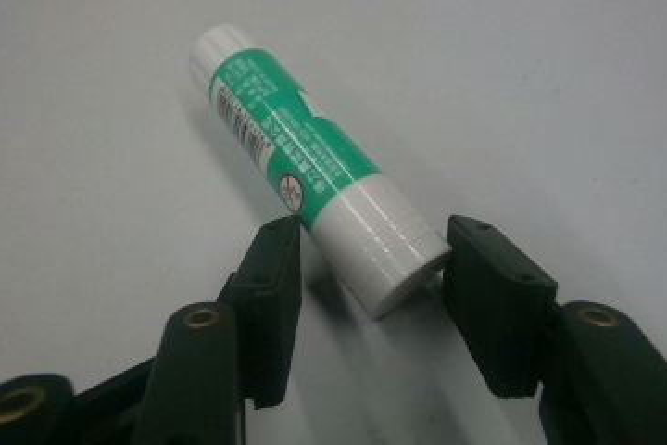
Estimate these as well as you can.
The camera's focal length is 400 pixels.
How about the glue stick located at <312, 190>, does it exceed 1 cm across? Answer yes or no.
yes
